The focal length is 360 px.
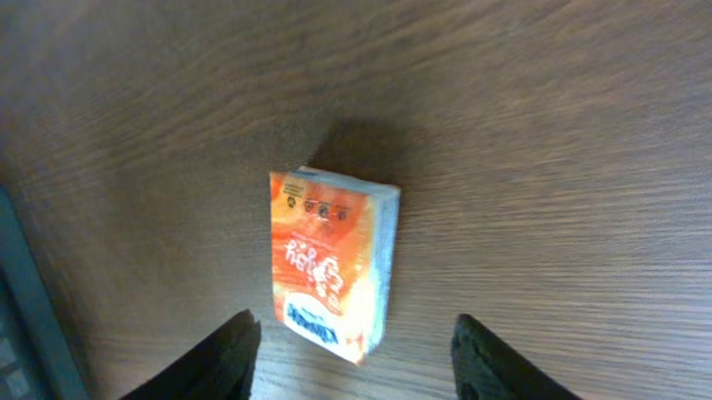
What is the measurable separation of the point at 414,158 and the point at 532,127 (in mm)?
44

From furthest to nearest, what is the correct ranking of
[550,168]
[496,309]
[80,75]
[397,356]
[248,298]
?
[80,75] > [248,298] > [397,356] > [496,309] > [550,168]

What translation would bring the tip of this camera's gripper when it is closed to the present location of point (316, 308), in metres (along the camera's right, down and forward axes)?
(-0.015, 0.011, 0.057)

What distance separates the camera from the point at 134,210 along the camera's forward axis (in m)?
0.27

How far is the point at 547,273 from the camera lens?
5.20 inches

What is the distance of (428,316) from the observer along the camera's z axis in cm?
16.2

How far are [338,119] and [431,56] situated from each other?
48mm

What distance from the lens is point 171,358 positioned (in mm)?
298

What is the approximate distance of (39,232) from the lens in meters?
0.38

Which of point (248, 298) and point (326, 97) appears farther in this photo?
point (248, 298)

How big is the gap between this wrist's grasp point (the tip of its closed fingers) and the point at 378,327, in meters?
0.08

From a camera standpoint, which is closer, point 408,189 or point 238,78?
point 408,189

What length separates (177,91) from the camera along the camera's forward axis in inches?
8.33

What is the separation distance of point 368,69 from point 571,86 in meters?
0.07

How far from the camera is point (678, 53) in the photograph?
0.10 metres

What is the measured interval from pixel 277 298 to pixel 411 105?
104 millimetres

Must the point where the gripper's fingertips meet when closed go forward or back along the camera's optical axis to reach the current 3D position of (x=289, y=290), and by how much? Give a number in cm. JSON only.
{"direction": "forward", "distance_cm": 6.4}

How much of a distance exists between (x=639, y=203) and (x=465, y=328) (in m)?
0.08

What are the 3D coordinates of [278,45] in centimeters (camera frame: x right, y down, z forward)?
(-3.4, -7.2, 16.7)

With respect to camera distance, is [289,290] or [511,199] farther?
[289,290]

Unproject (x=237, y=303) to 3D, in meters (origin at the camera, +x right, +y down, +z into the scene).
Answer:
(-0.074, 0.068, 0.233)

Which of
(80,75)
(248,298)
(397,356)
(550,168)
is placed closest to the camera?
(550,168)

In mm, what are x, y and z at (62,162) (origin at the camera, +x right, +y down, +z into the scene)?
(-252, -32, 310)

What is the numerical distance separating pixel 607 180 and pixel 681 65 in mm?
36

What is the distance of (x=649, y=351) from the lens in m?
0.12

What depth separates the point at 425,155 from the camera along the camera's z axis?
14.4 cm

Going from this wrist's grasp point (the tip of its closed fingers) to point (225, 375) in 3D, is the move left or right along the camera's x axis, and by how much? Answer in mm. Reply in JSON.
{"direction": "left", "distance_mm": 26}
